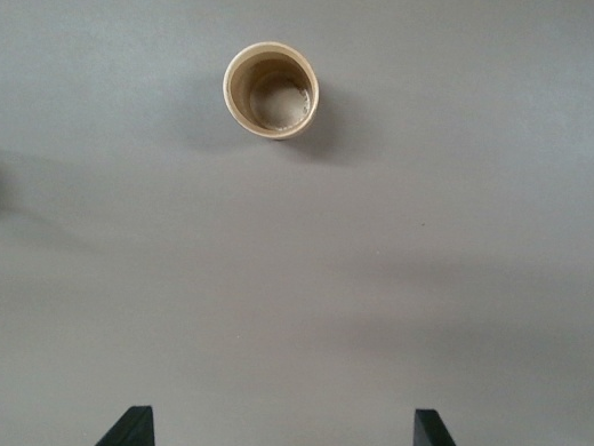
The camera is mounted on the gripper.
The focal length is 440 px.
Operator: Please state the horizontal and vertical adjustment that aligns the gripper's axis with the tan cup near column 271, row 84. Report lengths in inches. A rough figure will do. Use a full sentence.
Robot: The alignment correction needed for the tan cup near column 271, row 84 in the gripper's frame is 1 inch to the left and 8 inches up.
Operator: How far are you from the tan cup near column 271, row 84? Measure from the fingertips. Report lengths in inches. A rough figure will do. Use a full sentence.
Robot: The distance from the fingertips to the tan cup near column 271, row 84 is 16 inches.
